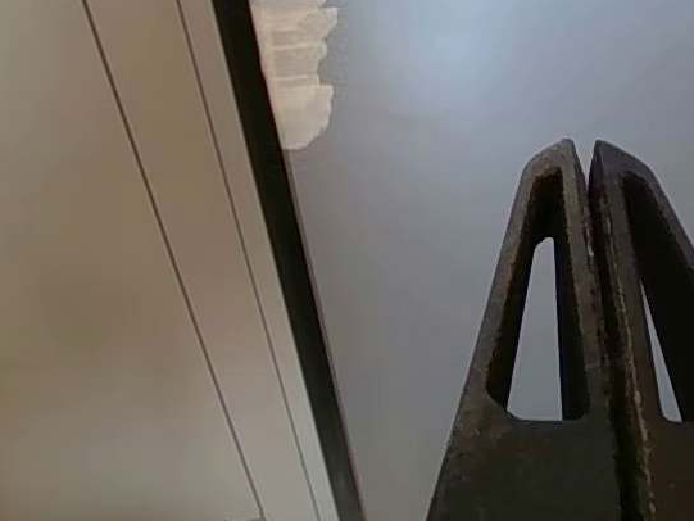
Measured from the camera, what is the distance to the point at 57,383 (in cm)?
70.5

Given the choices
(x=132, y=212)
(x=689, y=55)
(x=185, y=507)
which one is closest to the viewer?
(x=689, y=55)

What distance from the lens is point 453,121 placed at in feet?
1.541

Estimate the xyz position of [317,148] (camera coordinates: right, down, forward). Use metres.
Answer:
(-0.015, -0.064, 0.476)

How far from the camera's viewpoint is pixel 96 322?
66.8 cm

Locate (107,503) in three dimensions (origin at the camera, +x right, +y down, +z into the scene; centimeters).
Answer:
(-20.7, 21.5, 81.4)

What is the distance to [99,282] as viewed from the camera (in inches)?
25.34

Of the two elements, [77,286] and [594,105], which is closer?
[594,105]

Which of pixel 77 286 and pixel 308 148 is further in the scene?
pixel 77 286

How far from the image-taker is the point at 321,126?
46.7 cm

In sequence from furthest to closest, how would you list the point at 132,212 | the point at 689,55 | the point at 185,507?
the point at 185,507, the point at 132,212, the point at 689,55

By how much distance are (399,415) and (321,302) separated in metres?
0.139

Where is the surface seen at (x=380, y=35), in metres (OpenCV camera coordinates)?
(0.018, -0.118, 0.432)

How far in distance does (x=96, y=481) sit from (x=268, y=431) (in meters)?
0.153

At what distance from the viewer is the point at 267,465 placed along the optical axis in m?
0.804

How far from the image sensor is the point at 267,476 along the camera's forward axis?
0.815m

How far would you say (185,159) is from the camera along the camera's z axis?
1.900 feet

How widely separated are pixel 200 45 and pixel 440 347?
0.848ft

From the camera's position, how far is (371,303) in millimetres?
563

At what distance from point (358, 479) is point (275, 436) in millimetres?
111

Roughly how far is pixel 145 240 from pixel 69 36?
15.9 cm

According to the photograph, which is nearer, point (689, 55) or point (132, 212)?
point (689, 55)

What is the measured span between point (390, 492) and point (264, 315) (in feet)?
0.609
